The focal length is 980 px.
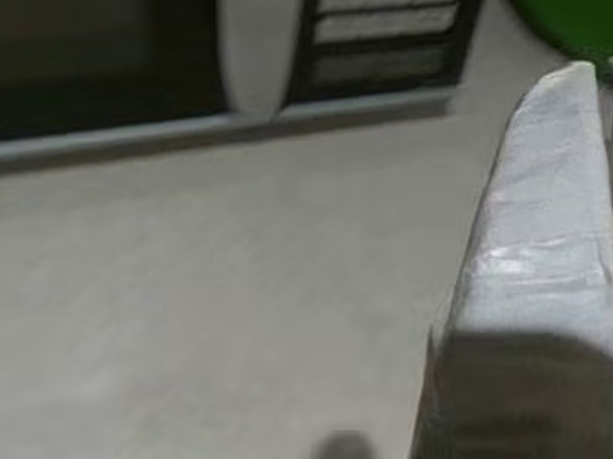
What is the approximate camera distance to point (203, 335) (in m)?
0.472

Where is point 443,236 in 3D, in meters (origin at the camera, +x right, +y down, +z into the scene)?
(0.071, 0.004, 0.506)

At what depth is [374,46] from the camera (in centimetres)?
45.9

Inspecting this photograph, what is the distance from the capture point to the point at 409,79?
0.487 m

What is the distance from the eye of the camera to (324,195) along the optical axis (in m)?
0.516

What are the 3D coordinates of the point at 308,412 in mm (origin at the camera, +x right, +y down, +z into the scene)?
(3, 81, 454)

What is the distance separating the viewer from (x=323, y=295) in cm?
48.7

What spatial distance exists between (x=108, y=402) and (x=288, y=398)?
0.248ft

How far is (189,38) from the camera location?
1.442 feet

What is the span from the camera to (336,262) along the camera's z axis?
0.496 meters

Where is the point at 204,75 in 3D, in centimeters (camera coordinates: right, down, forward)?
(-4.5, -7.1, 46.0)

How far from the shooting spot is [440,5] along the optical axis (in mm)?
447

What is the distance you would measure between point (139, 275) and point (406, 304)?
0.126 m

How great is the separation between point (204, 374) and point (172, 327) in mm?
28

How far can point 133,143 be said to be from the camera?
521mm
